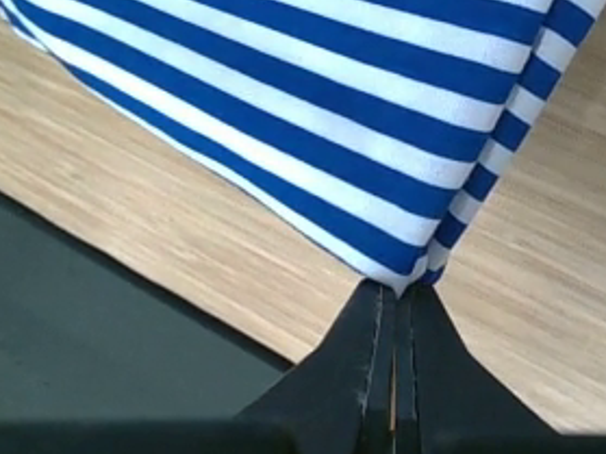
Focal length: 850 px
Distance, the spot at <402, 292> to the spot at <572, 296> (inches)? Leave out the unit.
2.8
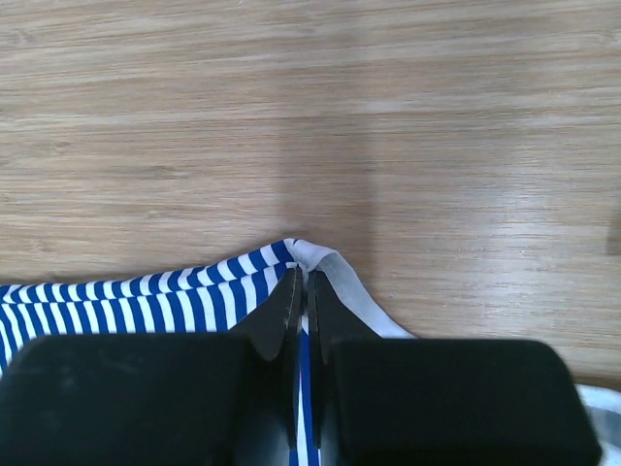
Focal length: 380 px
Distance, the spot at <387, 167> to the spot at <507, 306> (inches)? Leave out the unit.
2.7
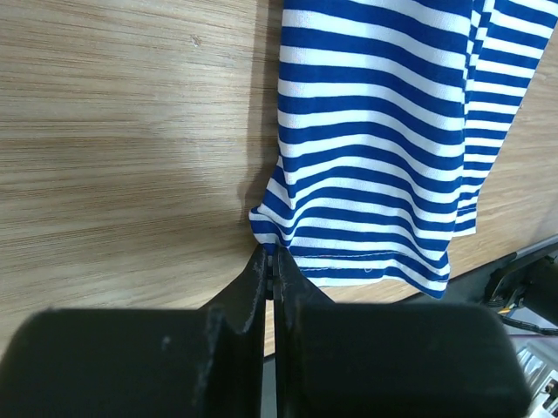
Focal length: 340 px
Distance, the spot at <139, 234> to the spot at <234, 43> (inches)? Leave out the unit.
2.7
